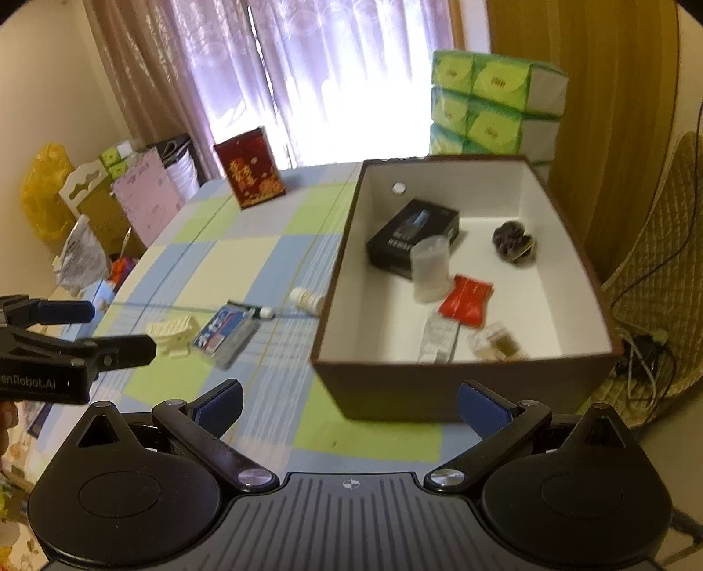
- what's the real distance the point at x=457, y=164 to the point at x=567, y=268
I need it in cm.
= 22.7
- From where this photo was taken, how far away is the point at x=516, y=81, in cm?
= 34.8
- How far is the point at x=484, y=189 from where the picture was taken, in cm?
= 45.3
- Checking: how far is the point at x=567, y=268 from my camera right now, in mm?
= 297
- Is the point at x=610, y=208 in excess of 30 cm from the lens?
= Yes
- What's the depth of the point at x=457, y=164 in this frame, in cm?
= 43.2
